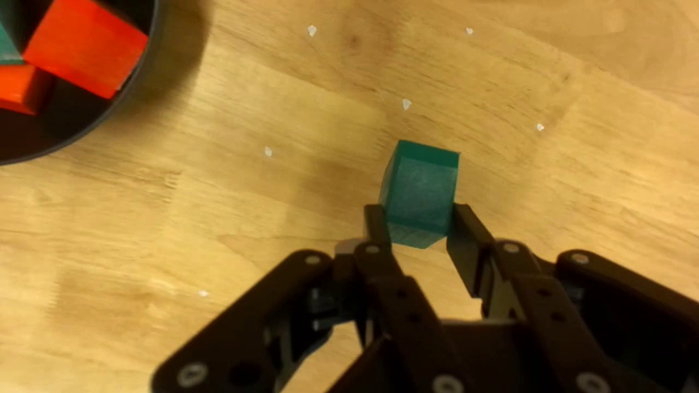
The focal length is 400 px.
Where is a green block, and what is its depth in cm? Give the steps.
Pixel: (418, 186)
Endpoints: (407, 245), (428, 145)
Apparent size = √((428 − 407)² + (245 − 145)²) = 102 px
Actual size ≈ 4.4 cm
Depth = focal length × actual size / apparent size = 400 × 4.4 / 102 = 17.3 cm
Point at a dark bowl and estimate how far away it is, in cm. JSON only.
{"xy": [73, 111], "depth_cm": 21.0}
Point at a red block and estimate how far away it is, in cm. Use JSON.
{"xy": [86, 47], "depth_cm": 19.2}
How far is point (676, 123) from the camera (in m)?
0.285
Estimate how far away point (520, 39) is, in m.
0.255
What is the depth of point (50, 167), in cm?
23.8
